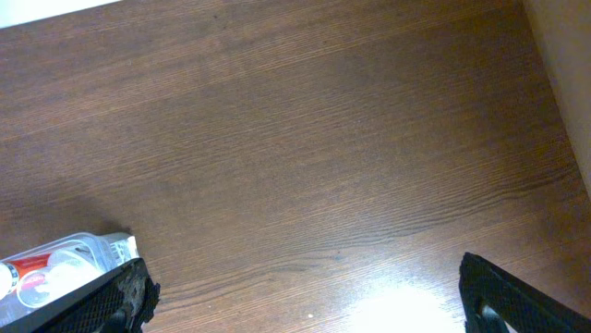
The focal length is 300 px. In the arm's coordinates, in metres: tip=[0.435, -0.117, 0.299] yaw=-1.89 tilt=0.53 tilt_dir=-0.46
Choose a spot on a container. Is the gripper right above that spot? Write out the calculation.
Container: at (48, 271)
Going straight down, the gripper lands at: (275, 214)
Offset right in the image ≈ -0.210 m
Offset up in the image ≈ -0.045 m
Image right, in the arm's axes = (cos(yaw), sin(yaw)) = (cos(-1.89), sin(-1.89)) = (-0.314, -0.949)
Image up, in the arm's axes = (-sin(yaw), cos(yaw)) = (0.949, -0.314)
Move = offset right * image right + offset up * image up = -0.210 * (-0.314, -0.949) + (-0.045) * (0.949, -0.314) = (0.023, 0.213) m
New position = tip + move = (0.435, -0.117) + (0.023, 0.213) = (0.458, 0.096) m
Length of the move = sqrt(0.023^2 + 0.213^2) = 0.214 m
Lined up (within 0.02 m)? 0.214 >= 0.02, so no
